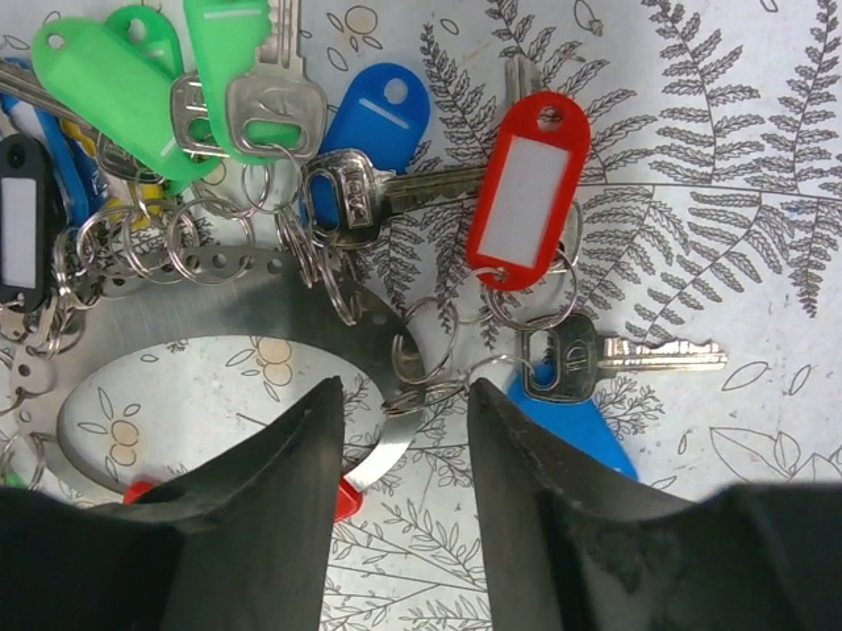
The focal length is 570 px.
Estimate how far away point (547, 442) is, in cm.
9.9
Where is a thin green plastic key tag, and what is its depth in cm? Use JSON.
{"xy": [87, 62], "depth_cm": 13.7}
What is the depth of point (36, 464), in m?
0.191
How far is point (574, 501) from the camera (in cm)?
7.1
